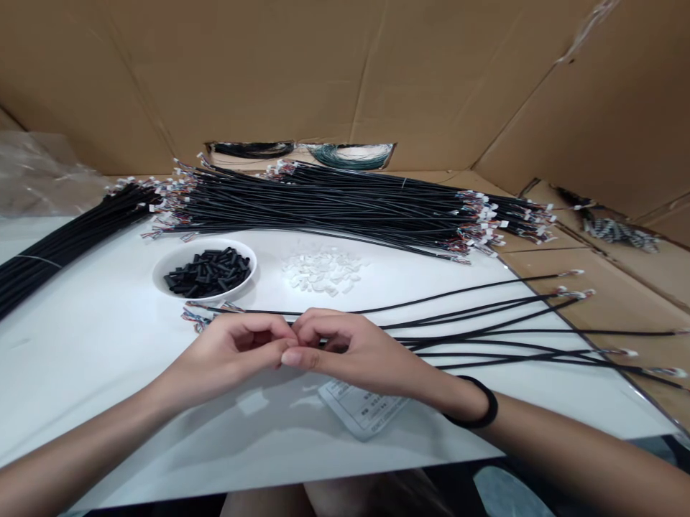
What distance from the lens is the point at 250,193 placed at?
36.1cm

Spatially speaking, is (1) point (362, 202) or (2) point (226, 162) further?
(2) point (226, 162)

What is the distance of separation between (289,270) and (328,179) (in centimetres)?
29.5

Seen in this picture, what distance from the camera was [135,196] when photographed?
0.33m

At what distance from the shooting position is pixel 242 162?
515mm

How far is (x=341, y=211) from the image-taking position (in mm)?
386

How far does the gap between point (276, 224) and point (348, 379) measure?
1.008 feet

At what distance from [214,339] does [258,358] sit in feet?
0.13

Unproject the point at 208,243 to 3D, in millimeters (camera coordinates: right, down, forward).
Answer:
(-185, -26, 282)

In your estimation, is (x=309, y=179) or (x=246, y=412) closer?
(x=246, y=412)

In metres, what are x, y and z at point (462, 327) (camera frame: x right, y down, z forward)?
(0.135, 0.107, 0.295)

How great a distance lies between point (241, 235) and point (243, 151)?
0.40 m

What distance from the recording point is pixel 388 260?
0.36 metres

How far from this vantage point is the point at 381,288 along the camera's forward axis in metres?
0.32

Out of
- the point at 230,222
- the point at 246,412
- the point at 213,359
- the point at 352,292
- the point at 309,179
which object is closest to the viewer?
the point at 213,359

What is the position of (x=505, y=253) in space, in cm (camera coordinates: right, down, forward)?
(25.6, -1.2, 41.7)

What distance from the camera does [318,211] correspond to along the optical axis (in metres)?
0.38

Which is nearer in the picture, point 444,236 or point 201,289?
point 201,289

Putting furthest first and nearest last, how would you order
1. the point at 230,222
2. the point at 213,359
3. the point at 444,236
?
the point at 444,236 > the point at 230,222 > the point at 213,359

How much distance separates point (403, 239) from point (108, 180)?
58.7 centimetres

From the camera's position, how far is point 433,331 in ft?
0.92

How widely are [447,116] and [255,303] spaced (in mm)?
594

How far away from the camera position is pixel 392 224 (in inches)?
15.41
